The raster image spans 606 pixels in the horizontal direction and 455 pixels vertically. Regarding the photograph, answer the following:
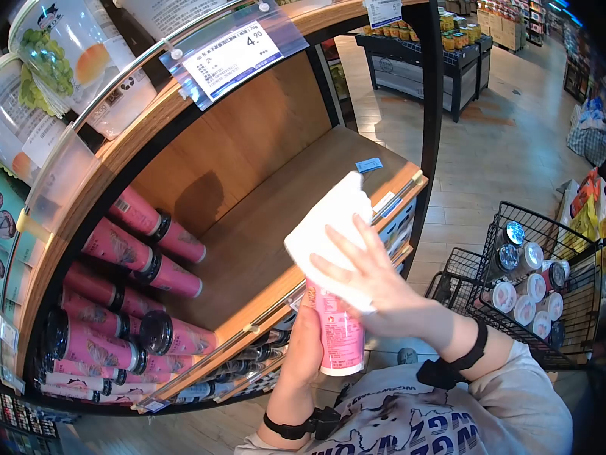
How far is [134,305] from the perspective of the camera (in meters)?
0.45

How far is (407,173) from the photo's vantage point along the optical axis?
536 millimetres

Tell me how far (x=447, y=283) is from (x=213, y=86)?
1.58 metres

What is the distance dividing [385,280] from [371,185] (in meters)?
0.37

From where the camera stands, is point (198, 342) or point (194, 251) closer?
point (198, 342)

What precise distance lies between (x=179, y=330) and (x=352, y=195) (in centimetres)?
37.6

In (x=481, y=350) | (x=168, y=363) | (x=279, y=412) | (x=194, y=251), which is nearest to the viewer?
(x=481, y=350)

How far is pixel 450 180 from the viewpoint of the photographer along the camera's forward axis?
184.3 cm

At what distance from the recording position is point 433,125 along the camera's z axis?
0.38m

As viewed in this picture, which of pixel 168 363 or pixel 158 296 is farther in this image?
pixel 158 296

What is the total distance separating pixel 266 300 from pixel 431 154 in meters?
0.50

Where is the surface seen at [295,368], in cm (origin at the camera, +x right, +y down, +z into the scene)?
(-0.7, 16.6, 24.0)

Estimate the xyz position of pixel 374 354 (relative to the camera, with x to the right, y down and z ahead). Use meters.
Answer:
(0.474, 0.817, 1.302)

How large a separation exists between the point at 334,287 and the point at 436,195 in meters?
2.00

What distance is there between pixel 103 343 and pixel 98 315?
98mm

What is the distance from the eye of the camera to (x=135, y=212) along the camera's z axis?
0.40 metres

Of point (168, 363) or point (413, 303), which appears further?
point (168, 363)

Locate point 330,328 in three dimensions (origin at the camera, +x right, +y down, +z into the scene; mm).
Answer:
(33, 118, 253)

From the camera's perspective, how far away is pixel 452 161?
6.495ft

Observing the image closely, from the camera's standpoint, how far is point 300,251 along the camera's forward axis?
9.66 inches

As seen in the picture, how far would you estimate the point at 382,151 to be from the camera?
59.6 centimetres

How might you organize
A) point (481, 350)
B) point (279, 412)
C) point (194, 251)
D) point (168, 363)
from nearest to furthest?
point (481, 350) → point (279, 412) → point (168, 363) → point (194, 251)

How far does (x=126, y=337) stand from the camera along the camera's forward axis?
34.0 cm
